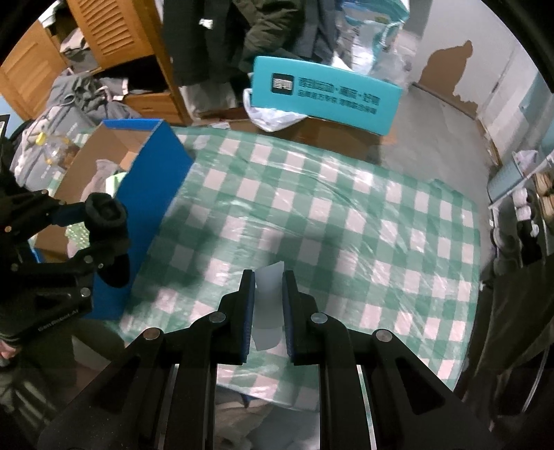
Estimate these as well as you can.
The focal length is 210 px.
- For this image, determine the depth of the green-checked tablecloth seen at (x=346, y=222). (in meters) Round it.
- About 0.31 metres.
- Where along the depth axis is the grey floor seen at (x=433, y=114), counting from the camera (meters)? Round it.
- The grey floor seen at (x=433, y=114) sits about 0.88 metres away.
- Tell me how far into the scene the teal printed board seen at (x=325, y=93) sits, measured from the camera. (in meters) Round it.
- The camera is 0.40 metres from the teal printed board seen at (x=325, y=93).
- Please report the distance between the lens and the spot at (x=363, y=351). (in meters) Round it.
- 0.06 metres from the camera.
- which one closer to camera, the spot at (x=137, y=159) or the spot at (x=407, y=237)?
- The spot at (x=137, y=159) is nearer the lens.
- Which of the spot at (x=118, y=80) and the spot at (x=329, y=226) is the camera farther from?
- It's the spot at (x=118, y=80).
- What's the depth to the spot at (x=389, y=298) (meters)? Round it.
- That's 0.27 metres.
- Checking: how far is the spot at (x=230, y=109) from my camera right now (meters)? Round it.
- Around 0.74 metres.
